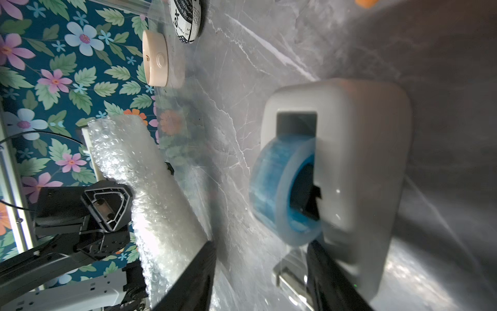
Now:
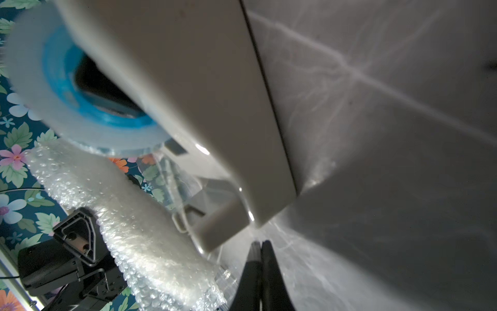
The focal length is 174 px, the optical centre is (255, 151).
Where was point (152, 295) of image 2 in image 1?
[161, 282]
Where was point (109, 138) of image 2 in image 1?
[289, 239]
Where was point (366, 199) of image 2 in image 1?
out of view
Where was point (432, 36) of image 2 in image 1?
out of view
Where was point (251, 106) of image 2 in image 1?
[378, 240]
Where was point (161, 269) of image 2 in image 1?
[174, 261]
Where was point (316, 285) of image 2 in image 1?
out of view
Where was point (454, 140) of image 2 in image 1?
out of view
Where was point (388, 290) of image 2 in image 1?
out of view
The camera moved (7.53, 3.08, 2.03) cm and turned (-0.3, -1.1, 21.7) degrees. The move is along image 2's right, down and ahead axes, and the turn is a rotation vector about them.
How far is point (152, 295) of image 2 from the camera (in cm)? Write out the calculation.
Match in image 1: (161, 282)
Lens distortion: small, but non-square pixels can throw off triangulation
Depth by eye ≈ 21.7 cm
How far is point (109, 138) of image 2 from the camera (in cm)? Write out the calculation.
Match in image 1: (289, 239)
Lens distortion: small, but non-square pixels can throw off triangulation
Depth by eye ≈ 5.6 cm
